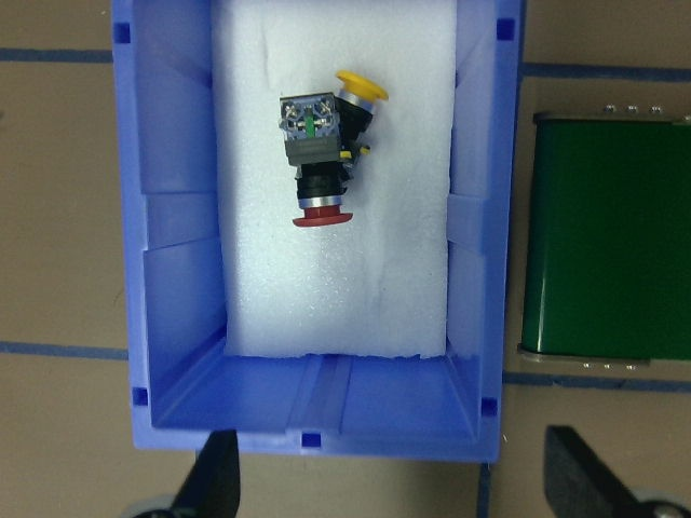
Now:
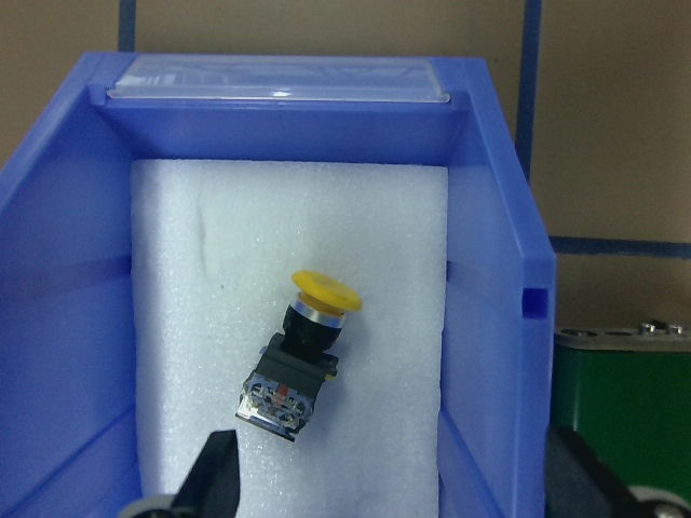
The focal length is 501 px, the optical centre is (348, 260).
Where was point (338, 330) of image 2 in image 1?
[371, 116]
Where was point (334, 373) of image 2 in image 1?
[368, 149]
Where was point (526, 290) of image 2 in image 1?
[499, 20]
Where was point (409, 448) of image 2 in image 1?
[425, 222]
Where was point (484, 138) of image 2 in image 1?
out of view
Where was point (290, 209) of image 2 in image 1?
[333, 32]
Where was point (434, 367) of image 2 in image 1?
[445, 158]
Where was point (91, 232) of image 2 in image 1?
[188, 37]
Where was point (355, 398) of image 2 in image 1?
[383, 183]
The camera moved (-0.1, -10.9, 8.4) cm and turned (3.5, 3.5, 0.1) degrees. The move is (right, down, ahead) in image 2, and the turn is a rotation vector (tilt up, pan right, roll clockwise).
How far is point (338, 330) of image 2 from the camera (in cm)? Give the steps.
Same point in image 1: (371, 116)
Lens distortion: small
Corrected for the turn = (371, 116) rotated by (-3.5, -3.5, -0.1) degrees = (340, 149)
Disparity in y = 149 - 330 = -181 px
Pixels from centre = 149 - 260 = -111 px
Depth = (focal length * move down - pixels from centre * move ahead) / disparity = (501 * (-10.9) - (-111) * 8.4) / (-181) = (-5460.9 - (-932.4)) / (-181) = -4528.5 / (-181) = 25.0 cm
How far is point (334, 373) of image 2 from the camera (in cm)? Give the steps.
Same point in image 1: (368, 149)
Lens distortion: small
Corrected for the turn = (368, 149) rotated by (-3.5, -3.5, -0.1) degrees = (337, 181)
Disparity in y = 181 - 373 = -192 px
Pixels from centre = 181 - 260 = -79 px
Depth = (focal length * move down - pixels from centre * move ahead) / disparity = (501 * (-10.9) - (-79) * 8.4) / (-192) = (-5460.9 - (-663.6)) / (-192) = -4797.3 / (-192) = 25.0 cm
